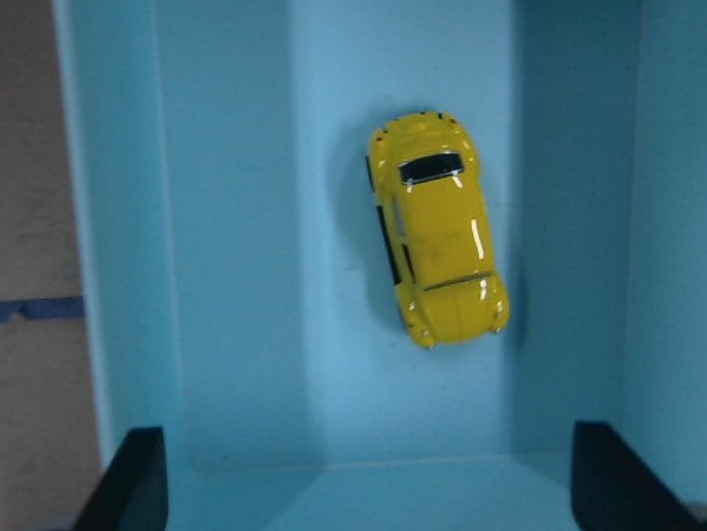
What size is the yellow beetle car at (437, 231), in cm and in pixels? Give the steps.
Real size ≈ 10.0 cm
Endpoints: (411, 114), (462, 341)
Size in the image = sqrt((462 - 411)^2 + (341 - 114)^2) = 233 px
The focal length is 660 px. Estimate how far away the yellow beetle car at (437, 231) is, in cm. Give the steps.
Depth = focal length * real size / size in the image = 660 * 10.0 / 233 = 28.3 cm
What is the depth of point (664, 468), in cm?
31.0
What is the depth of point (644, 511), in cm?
11.3
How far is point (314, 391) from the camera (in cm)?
32.2
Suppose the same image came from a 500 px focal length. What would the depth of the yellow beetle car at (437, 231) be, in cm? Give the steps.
Depth = focal length * real size / size in the image = 500 * 10.0 / 233 = 21.5 cm
